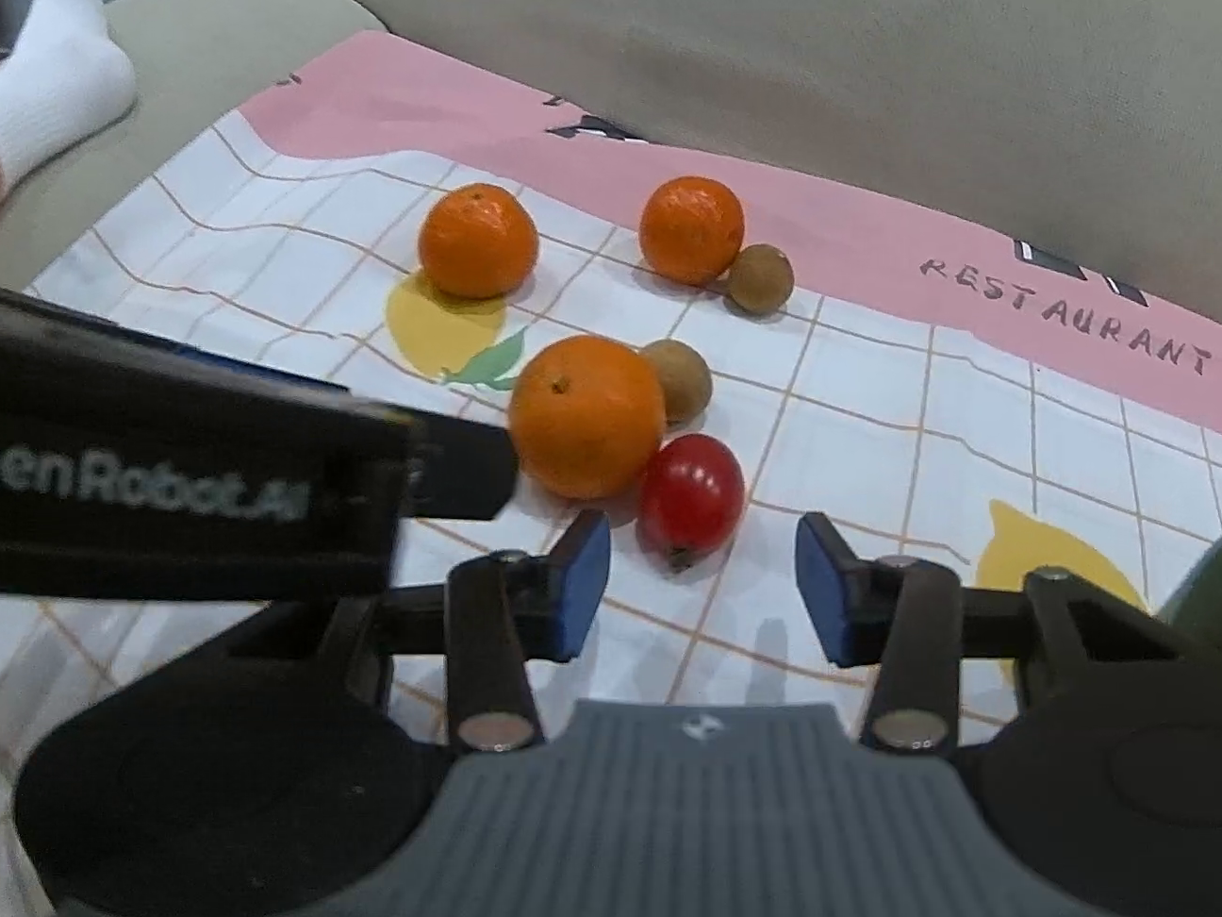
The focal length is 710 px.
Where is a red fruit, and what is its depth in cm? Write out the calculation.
Position in the image: (691, 500)
Opposite edges: (655, 555), (724, 445)
Span in pixels = √((724 - 655)² + (555 - 445)²) = 130 px
True span ≈ 3.7 cm
Distance from the camera = focal length × true span / span in pixels = 710 × 3.7 / 130 = 20.2 cm
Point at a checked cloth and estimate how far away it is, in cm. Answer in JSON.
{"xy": [950, 441], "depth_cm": 24.2}
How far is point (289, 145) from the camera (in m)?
0.362
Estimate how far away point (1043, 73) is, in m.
0.344
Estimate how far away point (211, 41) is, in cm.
36.3
